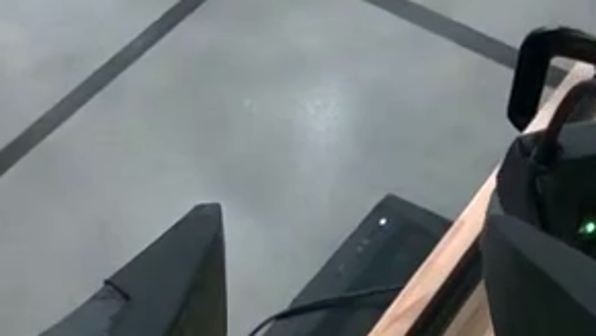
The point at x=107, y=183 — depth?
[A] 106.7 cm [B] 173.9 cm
B
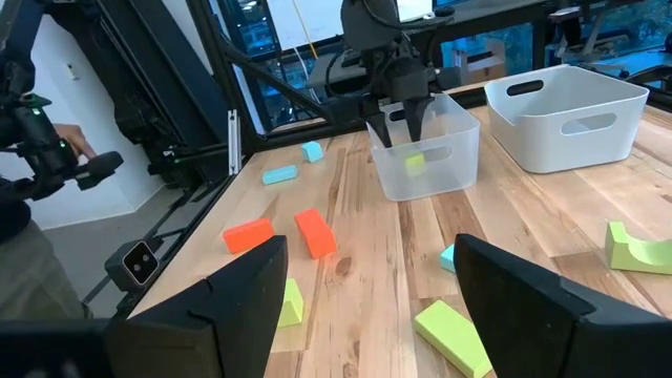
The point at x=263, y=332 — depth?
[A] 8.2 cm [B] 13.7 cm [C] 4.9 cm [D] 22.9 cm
A
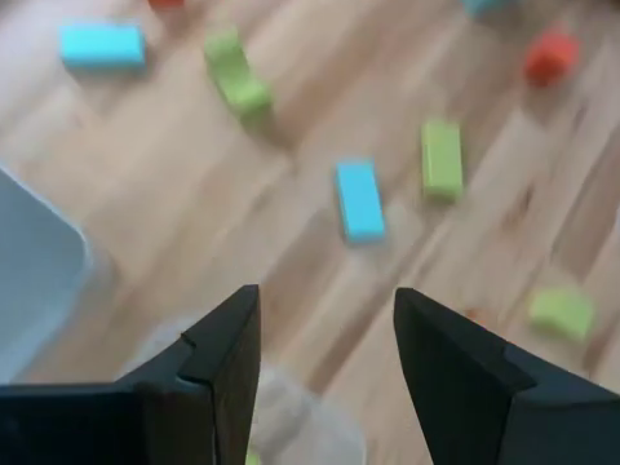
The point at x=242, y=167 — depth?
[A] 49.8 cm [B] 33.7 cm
B
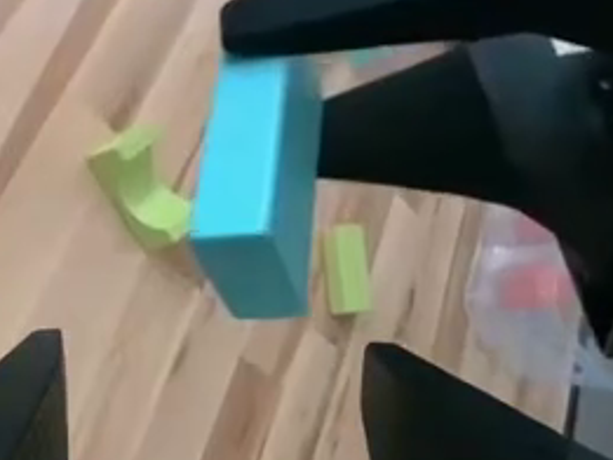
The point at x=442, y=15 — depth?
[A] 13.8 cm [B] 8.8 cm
A
